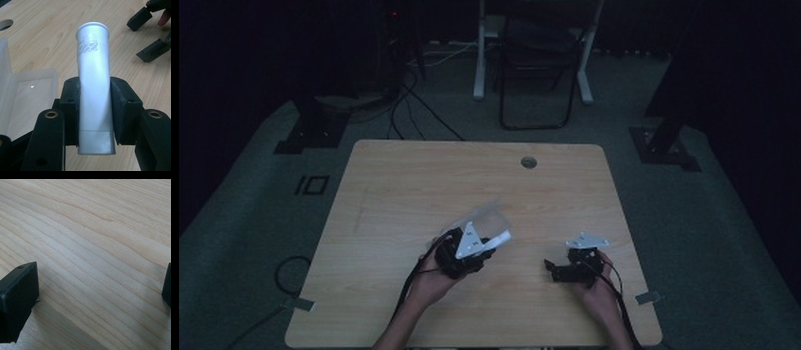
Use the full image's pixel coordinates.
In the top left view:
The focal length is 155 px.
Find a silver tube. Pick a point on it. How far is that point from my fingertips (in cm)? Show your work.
Where the fingertips would meet: pixel (93, 95), depth ≈ 11.4 cm
Silver tube: pixel (95, 88), depth ≈ 9.6 cm
Ahead = object depth − fingertip depth = 9.6 − 11.4 = -1.8 cm
Right of the fingertips ≈ 0.0 cm
Down from the fingertips ≈ -0.6 cm
Straight-line distance = √(ahead² + right² + down²) = √((-1.8)² + 0.0² + (-0.6)²) = 1.9 cm
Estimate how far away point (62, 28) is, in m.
0.332
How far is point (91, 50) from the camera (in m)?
0.110
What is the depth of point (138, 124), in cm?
7.8
